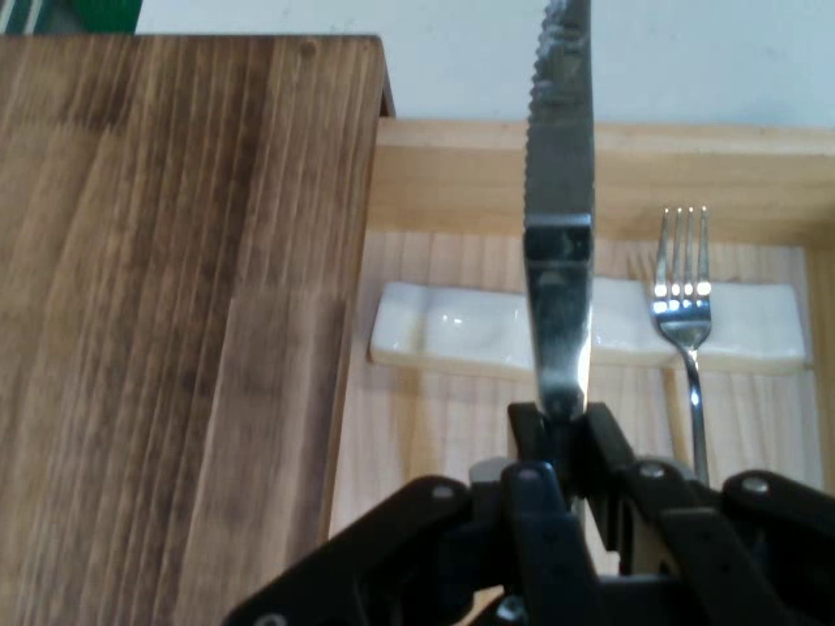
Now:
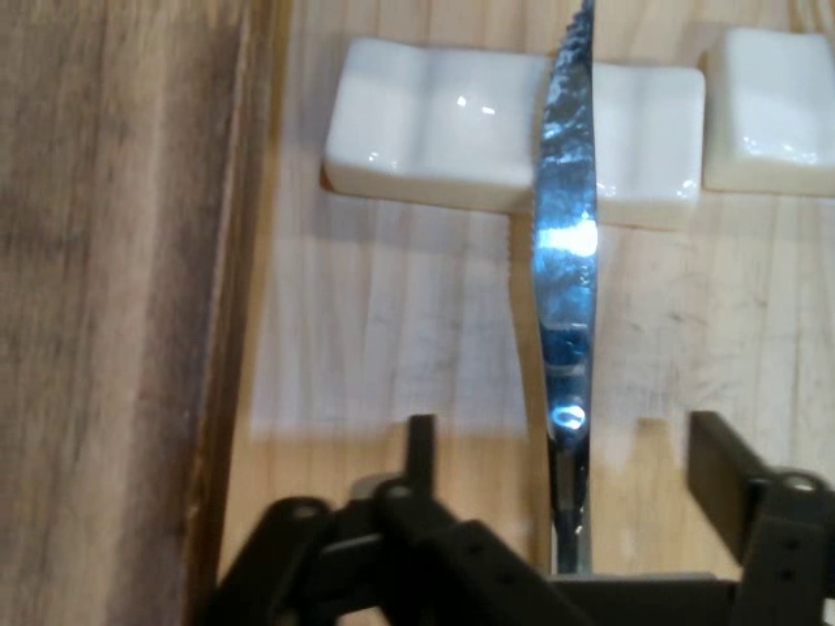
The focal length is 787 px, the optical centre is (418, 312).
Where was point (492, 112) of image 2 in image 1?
[462, 322]
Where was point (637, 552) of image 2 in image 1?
hidden
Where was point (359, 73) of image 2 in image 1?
[391, 300]
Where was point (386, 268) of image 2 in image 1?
[404, 407]
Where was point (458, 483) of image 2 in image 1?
hidden
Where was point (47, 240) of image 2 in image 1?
[264, 388]
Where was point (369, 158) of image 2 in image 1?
[394, 345]
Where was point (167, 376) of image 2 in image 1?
[313, 444]
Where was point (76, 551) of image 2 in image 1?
[274, 517]
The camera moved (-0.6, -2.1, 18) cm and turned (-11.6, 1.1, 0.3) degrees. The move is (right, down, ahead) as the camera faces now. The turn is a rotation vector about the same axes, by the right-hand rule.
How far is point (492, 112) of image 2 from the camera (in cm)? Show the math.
In image 1: (462, 322)
Lens distortion: small
Corrected for the turn = (462, 322) rotated by (11.6, -1.1, -0.3) degrees = (447, 161)
Shift in y = 161 − 112 = 49 px
Pixels from centre = 161 − 312 = -151 px
Depth = (focal length × move down − pixels from centre × move ahead) ÷ shift = (787 × (-2.1) − (-151) × 18) ÷ 49 = (-1652.7 − (-2718)) ÷ 49 = 1065.3 ÷ 49 = 21.7 cm
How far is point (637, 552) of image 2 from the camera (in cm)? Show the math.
In image 1: hidden, so can't triangulate
Depth by eye ≈ 22.7 cm
